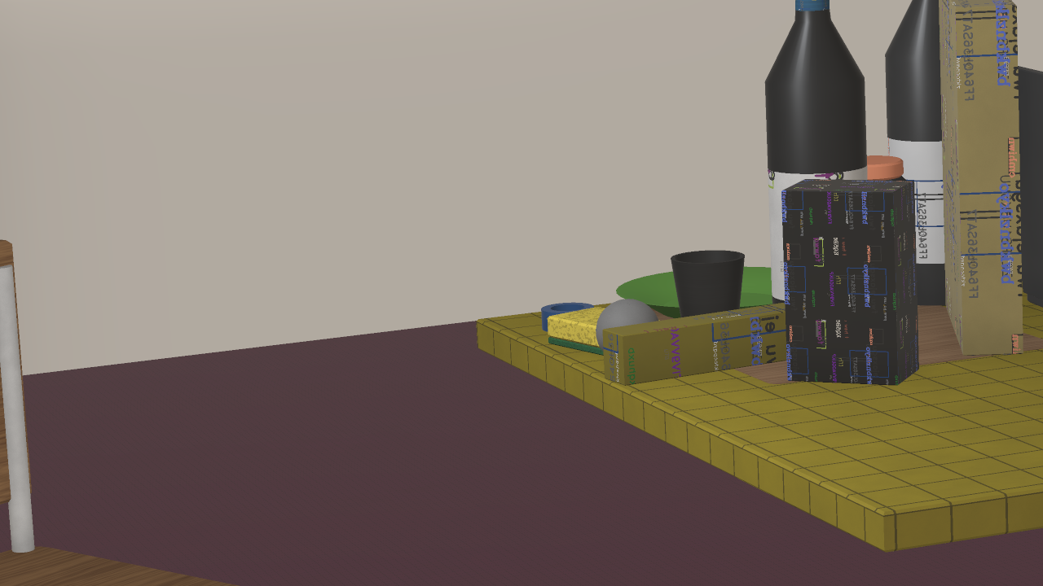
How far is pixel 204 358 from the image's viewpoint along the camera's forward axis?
24.115 feet

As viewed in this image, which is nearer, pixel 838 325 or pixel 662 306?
pixel 838 325

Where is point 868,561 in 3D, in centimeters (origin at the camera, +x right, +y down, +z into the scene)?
(59.1, 45.8, 539.3)

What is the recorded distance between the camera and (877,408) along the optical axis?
255.1 cm

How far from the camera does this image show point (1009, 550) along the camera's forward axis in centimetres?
541.6

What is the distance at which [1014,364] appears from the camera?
2.69 m

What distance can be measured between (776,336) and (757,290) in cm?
30.6

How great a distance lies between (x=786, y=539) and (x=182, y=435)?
1.56 m

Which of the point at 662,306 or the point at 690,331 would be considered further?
the point at 662,306

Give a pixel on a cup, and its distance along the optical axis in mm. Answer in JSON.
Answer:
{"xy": [708, 281], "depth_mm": 2811}

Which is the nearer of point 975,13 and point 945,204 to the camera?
point 975,13

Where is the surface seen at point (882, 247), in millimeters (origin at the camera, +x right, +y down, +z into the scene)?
(298, -37, 2612)

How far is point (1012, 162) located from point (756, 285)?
415 mm

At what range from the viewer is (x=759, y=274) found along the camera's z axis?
306.7 cm

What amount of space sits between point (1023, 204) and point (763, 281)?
0.28 m

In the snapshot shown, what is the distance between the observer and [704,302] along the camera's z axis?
2.82m

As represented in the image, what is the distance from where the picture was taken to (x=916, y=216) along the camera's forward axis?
2.95 metres

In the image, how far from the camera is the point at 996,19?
267.6cm
